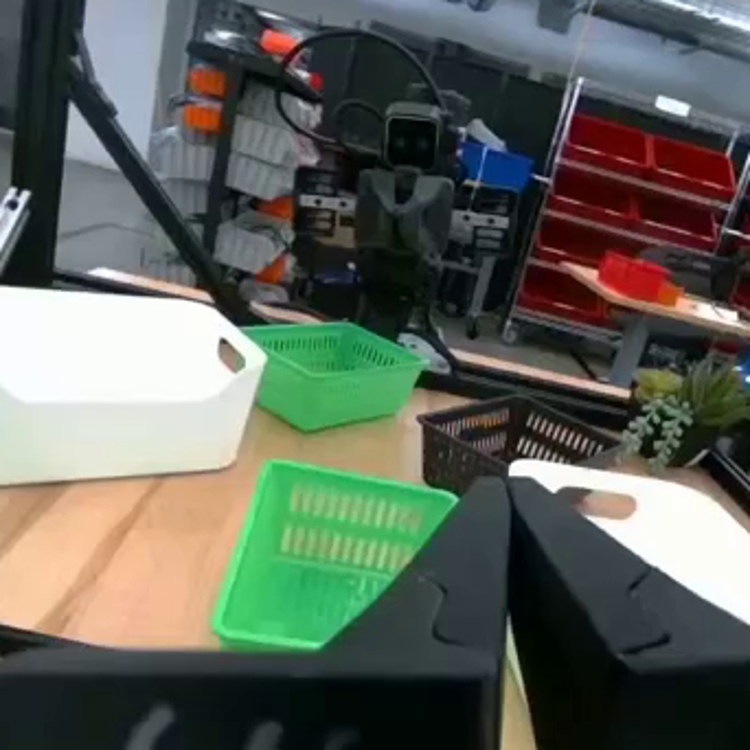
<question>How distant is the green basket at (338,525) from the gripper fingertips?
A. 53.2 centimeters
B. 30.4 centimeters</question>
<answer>B</answer>
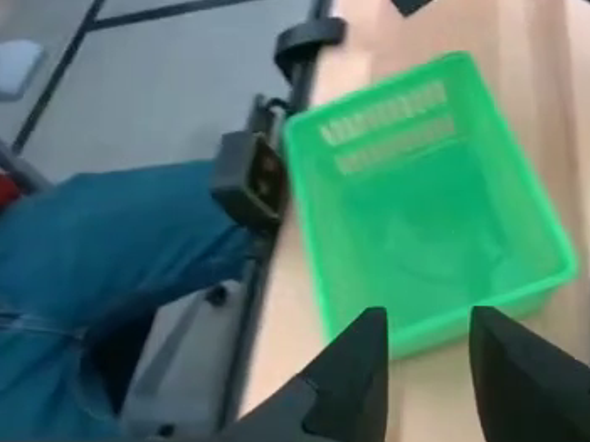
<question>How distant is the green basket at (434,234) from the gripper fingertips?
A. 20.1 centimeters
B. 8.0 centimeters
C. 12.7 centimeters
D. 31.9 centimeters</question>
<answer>A</answer>
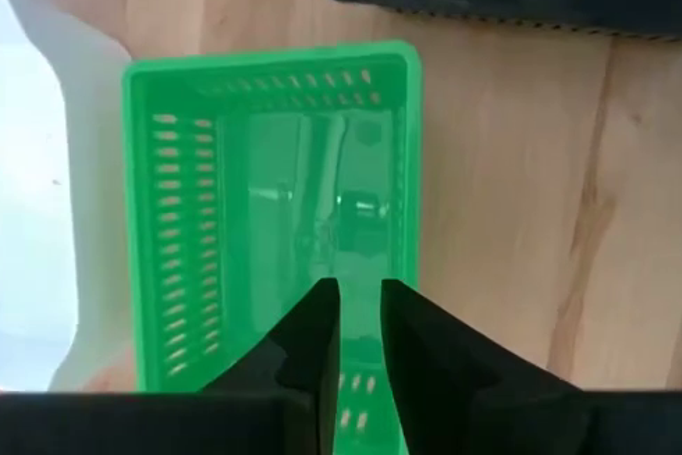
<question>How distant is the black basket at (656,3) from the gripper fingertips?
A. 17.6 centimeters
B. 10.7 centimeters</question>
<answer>A</answer>
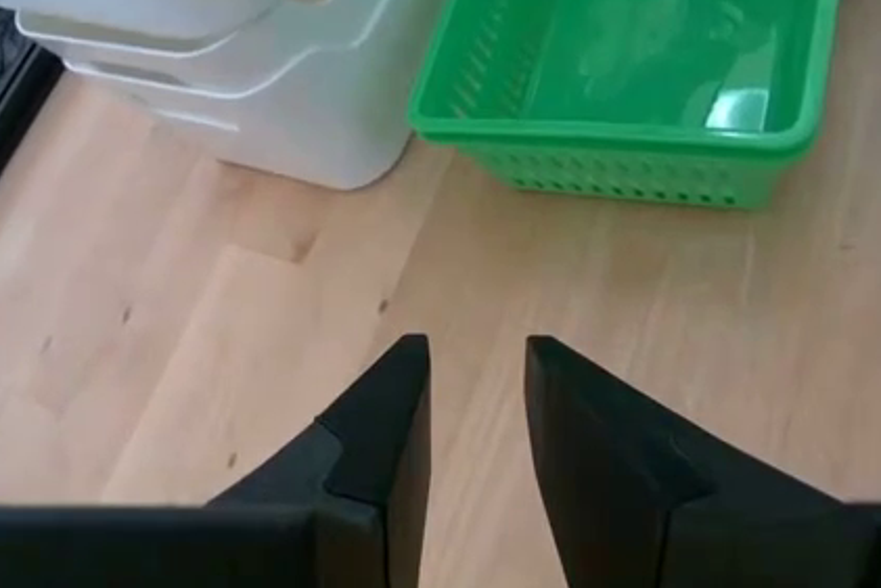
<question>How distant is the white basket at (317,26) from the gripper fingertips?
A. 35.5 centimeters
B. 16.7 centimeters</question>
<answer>B</answer>
